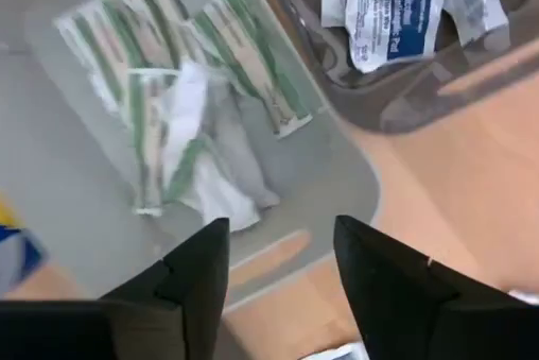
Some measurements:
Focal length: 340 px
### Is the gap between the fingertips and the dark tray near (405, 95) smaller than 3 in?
no

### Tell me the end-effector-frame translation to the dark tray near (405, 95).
right by 7.8 cm; up by 2.8 cm; forward by 10.0 cm

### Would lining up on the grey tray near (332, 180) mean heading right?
yes

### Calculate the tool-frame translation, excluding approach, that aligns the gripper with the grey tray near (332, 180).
right by 4.0 cm; down by 2.2 cm

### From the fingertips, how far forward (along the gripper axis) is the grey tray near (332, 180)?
about 9.5 cm

